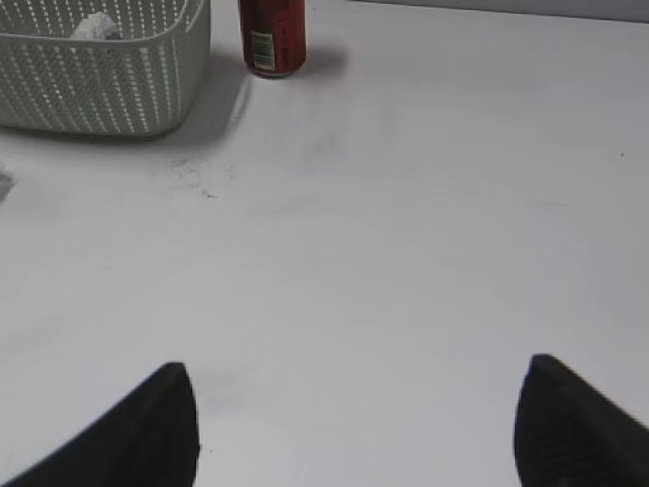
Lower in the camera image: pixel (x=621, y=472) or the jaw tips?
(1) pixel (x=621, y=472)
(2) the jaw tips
(1) pixel (x=621, y=472)

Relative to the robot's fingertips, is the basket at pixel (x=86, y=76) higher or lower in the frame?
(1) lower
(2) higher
(2) higher

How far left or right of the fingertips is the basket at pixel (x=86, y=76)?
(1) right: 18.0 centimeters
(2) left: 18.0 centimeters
(2) left: 18.0 centimeters

